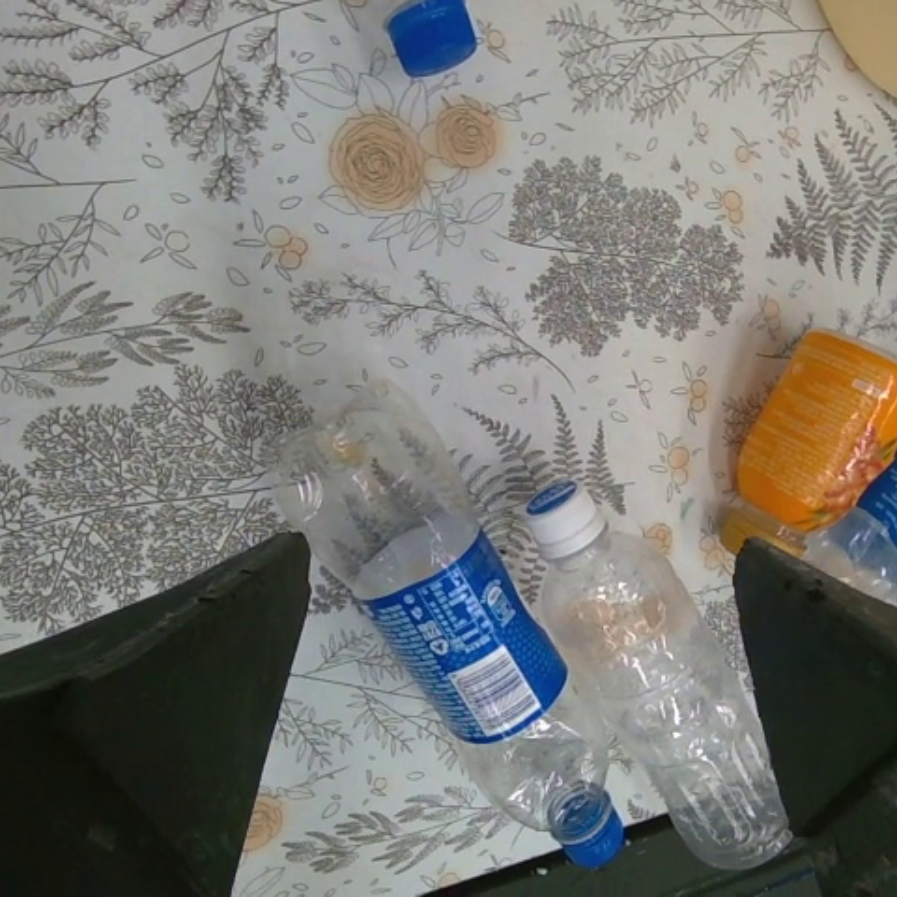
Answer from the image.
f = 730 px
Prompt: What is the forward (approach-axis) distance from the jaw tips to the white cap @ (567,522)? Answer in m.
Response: 0.092 m

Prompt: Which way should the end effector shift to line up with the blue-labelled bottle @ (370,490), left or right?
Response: left

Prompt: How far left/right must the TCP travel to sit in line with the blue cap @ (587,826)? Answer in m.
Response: 0.029 m to the right

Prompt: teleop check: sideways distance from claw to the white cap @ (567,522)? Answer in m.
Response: 0.018 m to the right

